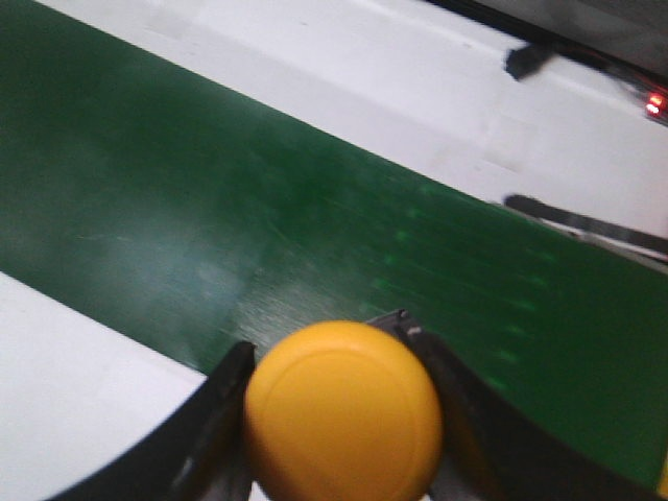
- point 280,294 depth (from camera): 10.4 in
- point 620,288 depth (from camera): 10.5 in
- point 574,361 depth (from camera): 10.1 in
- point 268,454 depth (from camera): 3.5 in
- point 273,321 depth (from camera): 10.3 in
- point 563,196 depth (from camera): 14.2 in
